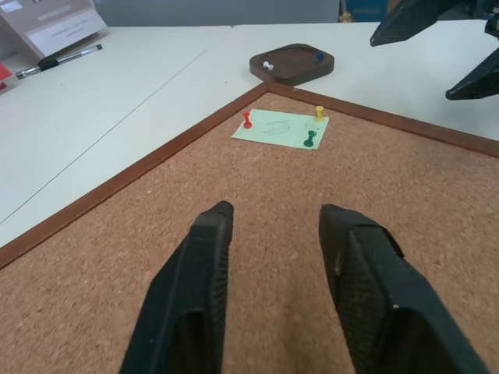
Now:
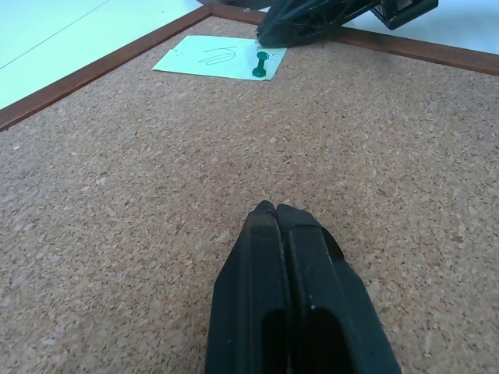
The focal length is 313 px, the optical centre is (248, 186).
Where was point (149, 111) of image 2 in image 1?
[234, 169]
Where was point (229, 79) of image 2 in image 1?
[287, 148]
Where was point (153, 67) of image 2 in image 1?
[232, 135]
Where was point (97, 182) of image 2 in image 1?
hidden
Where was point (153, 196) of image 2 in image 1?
[246, 228]
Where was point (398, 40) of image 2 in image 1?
[408, 121]
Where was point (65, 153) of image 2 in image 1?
[182, 197]
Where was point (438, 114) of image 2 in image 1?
[433, 180]
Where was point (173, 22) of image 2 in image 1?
[241, 97]
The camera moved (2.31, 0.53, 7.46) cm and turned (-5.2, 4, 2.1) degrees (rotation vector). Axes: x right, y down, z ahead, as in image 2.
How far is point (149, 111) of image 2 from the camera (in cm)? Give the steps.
In image 1: (234, 169)
Lens distortion: small
With the camera's turn undone = (234, 169) rotated by (5.2, -4, -2.1) degrees = (211, 141)
Shift in x = 211 − 149 = 62 px
Pixels from centre = 211 − 248 = -37 px
Depth = (focal length × move right − pixels from centre × move ahead) / shift = (313 × 2.31 − (-37) × 7.46) / 62 = (723.03 − (-276.02)) / 62 = 999.05 / 62 = 16.1 cm
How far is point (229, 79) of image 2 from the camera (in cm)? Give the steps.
In image 1: (287, 148)
Lens distortion: small
With the camera's turn undone = (287, 148) rotated by (5.2, -4, -2.1) degrees = (263, 118)
Shift in y = 118 − 79 = 39 px
Pixels from centre = 118 − 186 = -68 px
Depth = (focal length × move down − pixels from centre × move ahead) / shift = (313 × 0.53 − (-68) × 7.46) / 39 = (165.89 − (-507.28)) / 39 = 673.17 / 39 = 17.3 cm
